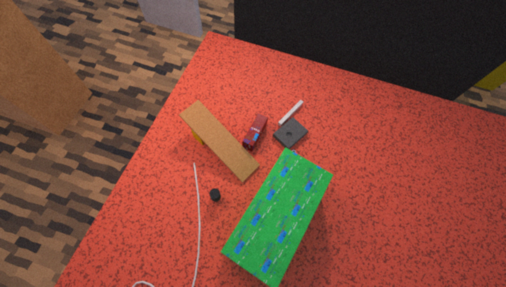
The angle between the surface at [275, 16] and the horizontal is 90 degrees.
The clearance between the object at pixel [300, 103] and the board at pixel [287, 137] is 6mm.
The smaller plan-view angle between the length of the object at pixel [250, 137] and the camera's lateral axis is 64 degrees.
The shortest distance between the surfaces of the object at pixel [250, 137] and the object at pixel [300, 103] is 28mm.
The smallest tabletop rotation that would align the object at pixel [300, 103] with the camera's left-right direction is 49 degrees.
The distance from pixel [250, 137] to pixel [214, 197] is 158mm.
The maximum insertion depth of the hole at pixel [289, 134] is 5mm.
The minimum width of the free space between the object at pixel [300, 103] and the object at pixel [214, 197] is 227mm.
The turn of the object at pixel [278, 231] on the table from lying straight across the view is 58 degrees.
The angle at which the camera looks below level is 64 degrees.
